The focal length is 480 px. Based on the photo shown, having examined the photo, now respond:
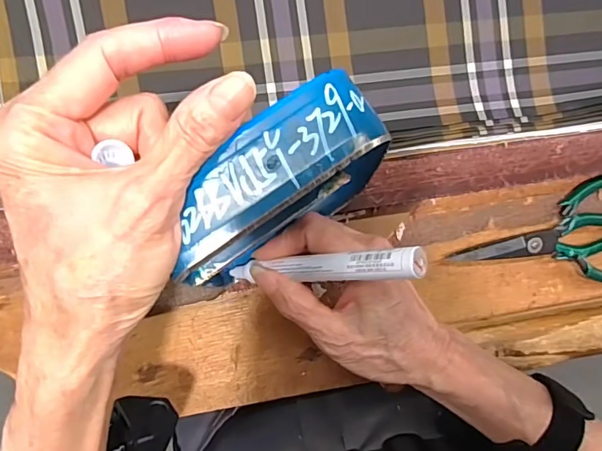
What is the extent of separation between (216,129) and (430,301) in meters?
0.24

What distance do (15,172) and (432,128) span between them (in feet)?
0.81

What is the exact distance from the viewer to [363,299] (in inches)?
10.14

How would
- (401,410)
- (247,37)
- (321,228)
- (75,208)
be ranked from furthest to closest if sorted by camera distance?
(401,410) > (247,37) > (321,228) > (75,208)

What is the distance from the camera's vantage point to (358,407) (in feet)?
1.20

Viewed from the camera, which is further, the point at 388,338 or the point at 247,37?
the point at 247,37

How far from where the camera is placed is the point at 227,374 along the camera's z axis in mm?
345

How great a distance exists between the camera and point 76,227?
163 millimetres

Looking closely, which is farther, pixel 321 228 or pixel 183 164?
pixel 321 228

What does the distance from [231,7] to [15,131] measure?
7.60 inches

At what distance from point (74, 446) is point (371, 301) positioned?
153mm

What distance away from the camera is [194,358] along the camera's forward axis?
13.45 inches

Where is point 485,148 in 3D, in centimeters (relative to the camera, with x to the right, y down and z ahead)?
(12.9, -5.3, 33.8)

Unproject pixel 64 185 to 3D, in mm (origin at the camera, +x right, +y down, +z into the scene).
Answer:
(-79, -13, 164)

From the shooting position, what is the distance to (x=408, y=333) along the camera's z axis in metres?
0.27

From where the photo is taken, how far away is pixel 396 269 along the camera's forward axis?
219 mm

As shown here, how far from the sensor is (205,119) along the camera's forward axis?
17.5 cm

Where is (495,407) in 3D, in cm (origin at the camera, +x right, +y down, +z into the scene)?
(11.5, 10.8, 27.7)

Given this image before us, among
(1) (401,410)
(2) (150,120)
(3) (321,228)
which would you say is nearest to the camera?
(2) (150,120)

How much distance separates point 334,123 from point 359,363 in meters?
0.14

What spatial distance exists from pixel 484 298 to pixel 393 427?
11.9cm

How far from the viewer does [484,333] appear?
0.33 meters

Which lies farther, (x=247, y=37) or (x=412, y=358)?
(x=247, y=37)
